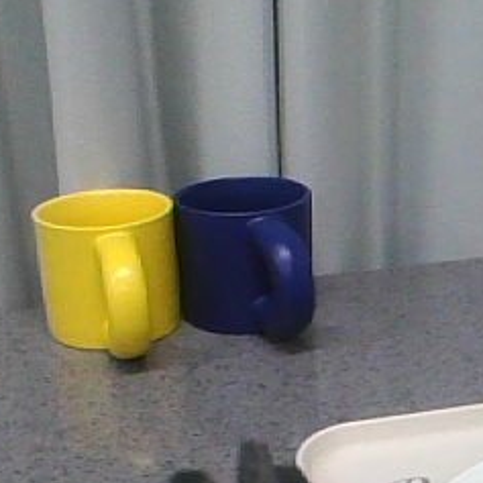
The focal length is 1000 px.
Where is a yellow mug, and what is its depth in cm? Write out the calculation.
Location: (104, 241)
Opposite edges: (41, 279), (177, 268)
Size in the image = √((177 - 41)² + (279 - 268)²) = 136 px
Real size ≈ 8.6 cm
Depth = focal length · real size / size in the image = 1000 · 8.6 / 136 = 63.2 cm
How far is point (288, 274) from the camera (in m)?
0.576
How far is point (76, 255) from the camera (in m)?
0.599
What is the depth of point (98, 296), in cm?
60.4
